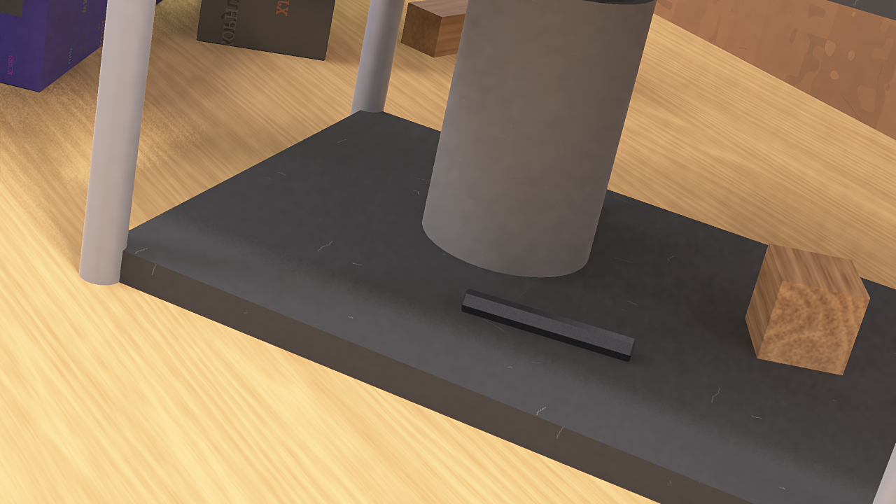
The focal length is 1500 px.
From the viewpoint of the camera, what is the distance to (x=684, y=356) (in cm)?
55.6

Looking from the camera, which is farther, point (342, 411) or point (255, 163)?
point (255, 163)

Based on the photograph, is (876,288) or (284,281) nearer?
(284,281)

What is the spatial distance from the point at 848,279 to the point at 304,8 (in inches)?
14.19

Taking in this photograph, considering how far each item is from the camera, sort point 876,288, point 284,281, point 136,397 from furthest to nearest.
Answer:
point 876,288 > point 284,281 > point 136,397

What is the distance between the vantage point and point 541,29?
549mm

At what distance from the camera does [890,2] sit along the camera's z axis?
0.408m

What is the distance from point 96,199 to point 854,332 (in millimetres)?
283

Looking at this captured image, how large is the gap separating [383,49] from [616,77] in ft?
0.580

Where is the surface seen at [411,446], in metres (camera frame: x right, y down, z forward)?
(-0.012, 0.063, 0.488)

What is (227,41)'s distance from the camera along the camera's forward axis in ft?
2.657

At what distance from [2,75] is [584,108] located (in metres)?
0.293

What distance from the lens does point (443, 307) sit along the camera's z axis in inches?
21.76

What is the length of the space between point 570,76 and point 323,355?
0.139m

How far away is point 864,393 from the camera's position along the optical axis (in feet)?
1.829

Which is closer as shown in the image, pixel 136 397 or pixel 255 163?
pixel 136 397

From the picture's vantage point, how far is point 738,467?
49.1cm

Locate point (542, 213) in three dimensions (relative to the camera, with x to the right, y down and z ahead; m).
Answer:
(0.036, -0.015, 0.579)

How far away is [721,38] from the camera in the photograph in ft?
3.677

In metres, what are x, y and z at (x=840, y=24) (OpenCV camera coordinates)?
(0.270, -0.157, 1.029)

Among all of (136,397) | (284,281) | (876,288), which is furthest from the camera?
(876,288)

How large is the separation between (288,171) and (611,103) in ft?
0.490

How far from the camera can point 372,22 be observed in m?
0.707
